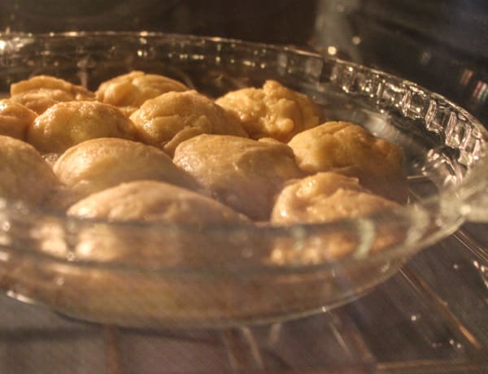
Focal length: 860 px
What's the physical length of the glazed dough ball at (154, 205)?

0.067 m

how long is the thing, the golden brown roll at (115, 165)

0.058 m

